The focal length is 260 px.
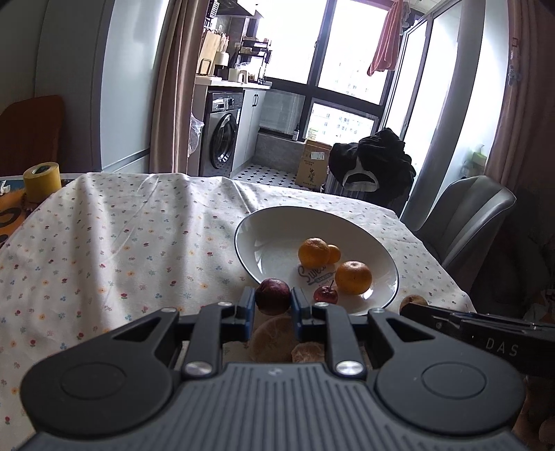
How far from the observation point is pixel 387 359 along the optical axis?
0.213ft

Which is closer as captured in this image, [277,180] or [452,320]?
[452,320]

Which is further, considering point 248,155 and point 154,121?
point 248,155

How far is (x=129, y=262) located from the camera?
10.36 inches

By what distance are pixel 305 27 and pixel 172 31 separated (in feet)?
6.58

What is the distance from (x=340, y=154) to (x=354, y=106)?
5.357ft

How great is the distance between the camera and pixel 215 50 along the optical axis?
136.1 cm

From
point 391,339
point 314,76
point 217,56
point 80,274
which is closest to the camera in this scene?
point 391,339

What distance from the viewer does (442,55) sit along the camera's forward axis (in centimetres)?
111.0

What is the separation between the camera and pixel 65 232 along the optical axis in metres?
0.27

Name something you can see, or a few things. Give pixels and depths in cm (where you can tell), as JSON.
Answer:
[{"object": "small round dark red fruit", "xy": [272, 292], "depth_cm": 13.6}, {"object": "stem", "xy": [331, 283]}]

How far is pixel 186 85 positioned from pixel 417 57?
5.723ft

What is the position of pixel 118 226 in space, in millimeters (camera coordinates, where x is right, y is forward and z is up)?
(-216, 312, 6)

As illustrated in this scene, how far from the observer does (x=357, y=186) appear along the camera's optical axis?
119.1 centimetres

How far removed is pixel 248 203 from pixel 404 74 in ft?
7.69

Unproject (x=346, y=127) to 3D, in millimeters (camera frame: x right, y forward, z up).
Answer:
(800, 2599, 1143)

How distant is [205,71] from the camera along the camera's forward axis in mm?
1424

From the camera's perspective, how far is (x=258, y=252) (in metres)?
0.31
